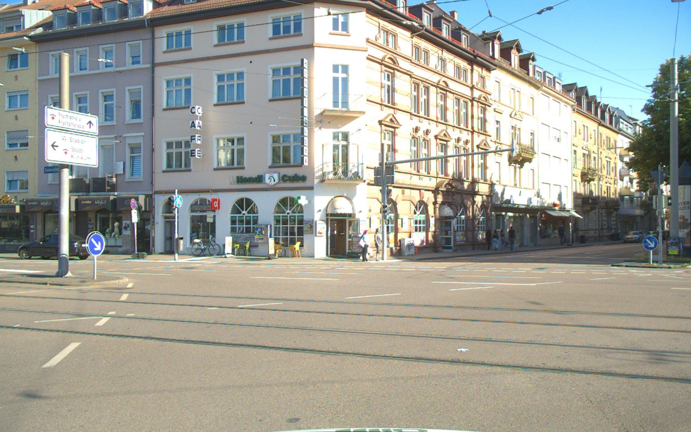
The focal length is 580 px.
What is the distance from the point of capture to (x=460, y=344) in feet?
24.2

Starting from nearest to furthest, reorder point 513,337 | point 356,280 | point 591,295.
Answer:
point 513,337 → point 591,295 → point 356,280

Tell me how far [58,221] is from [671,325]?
1650 inches

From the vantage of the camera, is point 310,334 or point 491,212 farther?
point 491,212

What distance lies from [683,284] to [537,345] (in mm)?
9861

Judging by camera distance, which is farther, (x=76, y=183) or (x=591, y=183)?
(x=591, y=183)

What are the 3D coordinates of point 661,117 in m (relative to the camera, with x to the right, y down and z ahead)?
(20.10, -5.89, 37.64)

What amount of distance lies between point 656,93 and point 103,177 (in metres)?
36.9

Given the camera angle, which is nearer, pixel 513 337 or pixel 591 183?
pixel 513 337

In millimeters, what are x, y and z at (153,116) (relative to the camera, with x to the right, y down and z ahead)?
(-12818, -5956, 37631)

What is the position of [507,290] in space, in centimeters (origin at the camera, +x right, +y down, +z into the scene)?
(364, 173, 1349)

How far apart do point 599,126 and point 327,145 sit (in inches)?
2146

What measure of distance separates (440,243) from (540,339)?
3376 cm

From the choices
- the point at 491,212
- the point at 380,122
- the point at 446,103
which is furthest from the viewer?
the point at 491,212

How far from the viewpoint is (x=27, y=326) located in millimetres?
9095

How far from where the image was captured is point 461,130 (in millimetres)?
44906

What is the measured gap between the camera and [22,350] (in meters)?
7.16

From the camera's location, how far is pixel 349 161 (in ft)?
112

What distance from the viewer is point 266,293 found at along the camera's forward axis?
43.1 ft

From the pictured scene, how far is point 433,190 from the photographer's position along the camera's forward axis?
4128 centimetres

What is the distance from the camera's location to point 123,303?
1152 cm

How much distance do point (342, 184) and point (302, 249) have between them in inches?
168

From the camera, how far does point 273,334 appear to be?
811 centimetres
